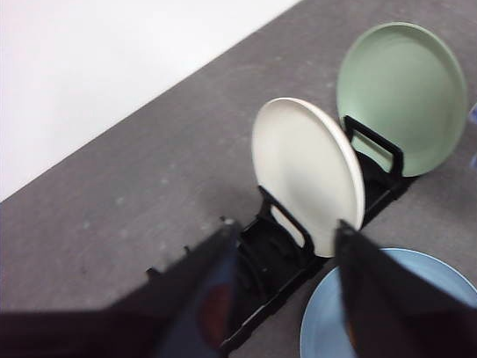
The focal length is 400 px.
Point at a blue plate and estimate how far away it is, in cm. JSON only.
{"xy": [325, 341], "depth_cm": 45.0}
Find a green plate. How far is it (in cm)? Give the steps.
Pixel: (401, 81)
Opposite edges: (353, 45), (458, 140)
Apparent size = sqrt((458 - 353)^2 + (140 - 45)^2) = 142 px
Real size: about 18.4 cm
Depth = focal length * real size / apparent size = 400 * 18.4 / 142 = 51.8 cm
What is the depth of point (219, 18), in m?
0.833
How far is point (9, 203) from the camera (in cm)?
76.5
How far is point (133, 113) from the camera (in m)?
0.838
